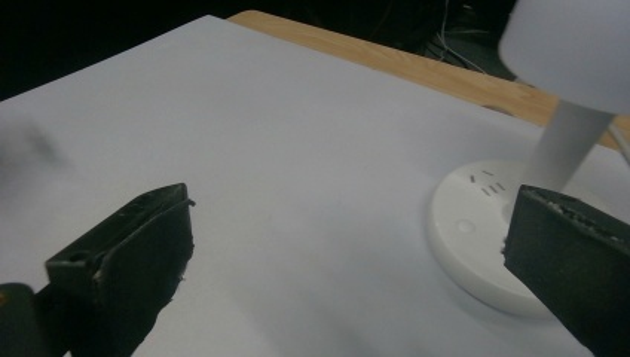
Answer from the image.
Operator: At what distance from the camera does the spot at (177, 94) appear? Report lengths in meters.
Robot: 0.433 meters
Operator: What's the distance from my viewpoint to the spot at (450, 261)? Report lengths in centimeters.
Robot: 20.9 centimeters
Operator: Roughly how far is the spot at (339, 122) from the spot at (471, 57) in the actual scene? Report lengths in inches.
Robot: 61.9 inches
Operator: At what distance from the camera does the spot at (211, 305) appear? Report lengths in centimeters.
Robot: 22.7 centimeters
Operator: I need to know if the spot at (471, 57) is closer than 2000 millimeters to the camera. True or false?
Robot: true
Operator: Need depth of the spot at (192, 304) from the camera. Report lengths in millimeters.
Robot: 229 millimeters
